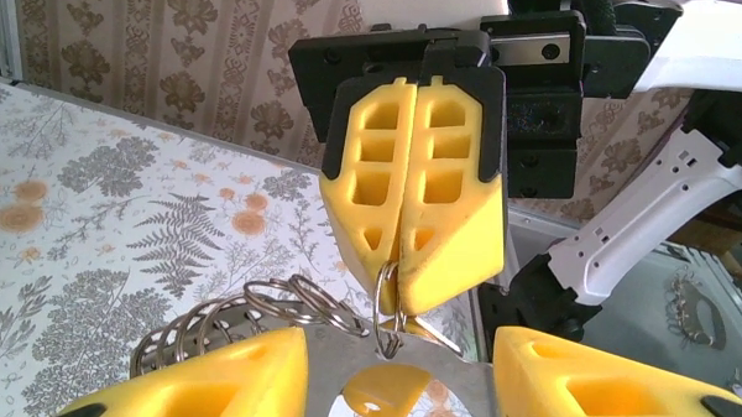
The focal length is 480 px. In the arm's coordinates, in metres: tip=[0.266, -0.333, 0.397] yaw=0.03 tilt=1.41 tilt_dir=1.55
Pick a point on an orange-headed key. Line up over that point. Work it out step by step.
Orange-headed key: pixel (386, 392)
Spot straight below the gripper: below the picture
Offset right in the picture ≈ 0.011 m
Offset up in the picture ≈ 0.018 m
Picture right, in the arm's axes = (cos(yaw), sin(yaw)) = (cos(0.03), sin(0.03)) = (1.000, 0.030)
Picture up, in the arm's axes = (-sin(yaw), cos(yaw)) = (-0.030, 1.000)
Move = offset right × picture right + offset up × picture up = 0.011 × (1.000, 0.030) + 0.018 × (-0.030, 1.000) = (0.010, 0.018) m
Target = tip + move = (0.266, -0.333) + (0.010, 0.018) = (0.276, -0.315) m
Length of the move = √(0.010² + 0.018²) = 0.021 m
Lined up already (within 0.02 m)? 0.021 ≥ 0.02, so no
